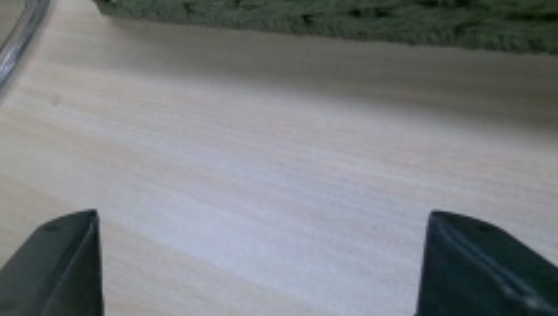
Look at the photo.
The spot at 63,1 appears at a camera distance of 0.287 meters.
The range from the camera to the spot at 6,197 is 0.230 meters.
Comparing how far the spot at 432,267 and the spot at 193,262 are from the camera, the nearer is the spot at 432,267.
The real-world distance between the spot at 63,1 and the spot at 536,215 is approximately 0.250 meters.
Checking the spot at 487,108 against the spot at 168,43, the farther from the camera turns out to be the spot at 168,43.
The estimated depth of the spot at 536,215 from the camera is 0.144 meters.
